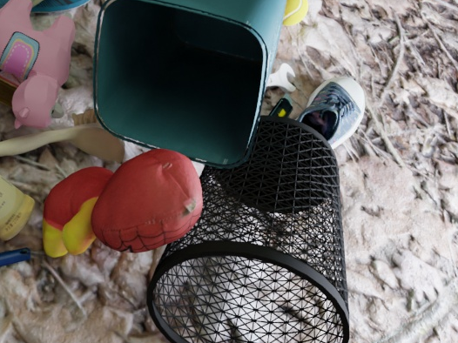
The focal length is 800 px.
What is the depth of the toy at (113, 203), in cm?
87.6
